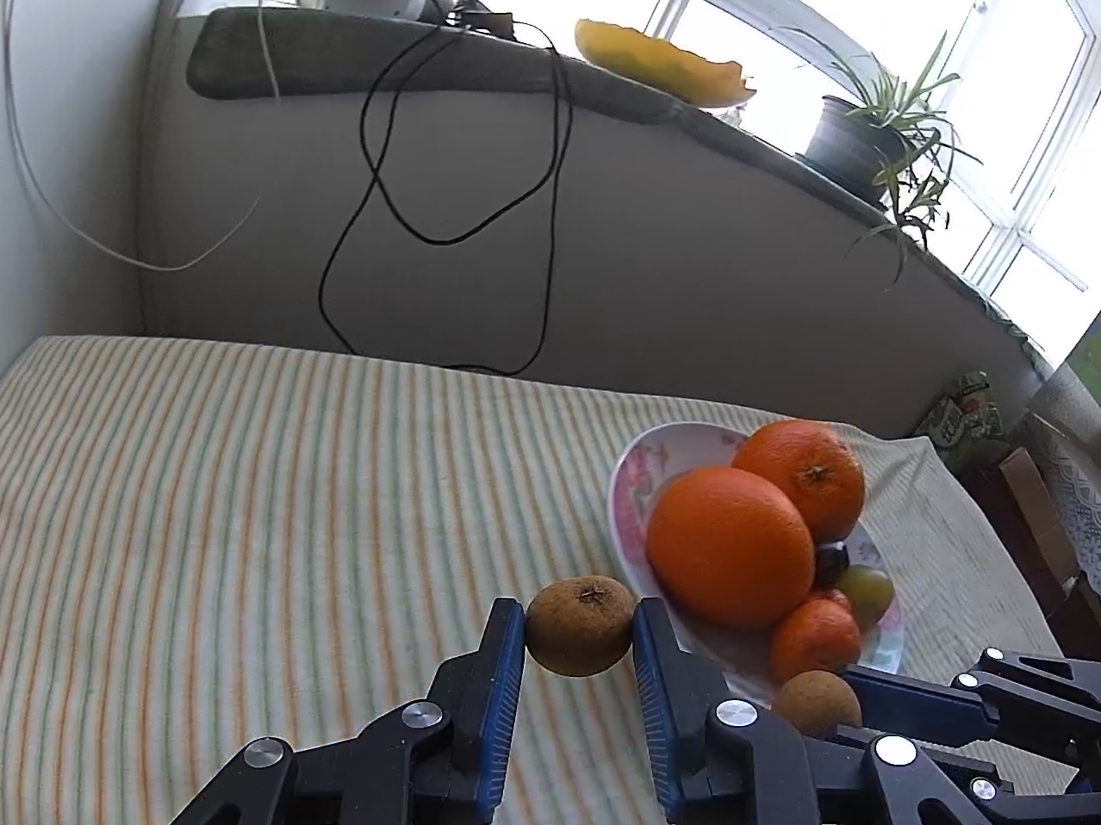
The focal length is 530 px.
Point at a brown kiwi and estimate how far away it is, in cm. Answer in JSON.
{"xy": [580, 625], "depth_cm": 11.3}
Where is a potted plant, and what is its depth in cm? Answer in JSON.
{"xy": [883, 121], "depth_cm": 42.3}
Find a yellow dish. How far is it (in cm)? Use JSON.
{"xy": [659, 61], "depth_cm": 37.5}
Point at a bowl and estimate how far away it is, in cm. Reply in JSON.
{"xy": [633, 474], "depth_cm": 24.8}
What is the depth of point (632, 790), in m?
0.17
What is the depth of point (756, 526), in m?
0.20
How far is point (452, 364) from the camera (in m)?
0.53
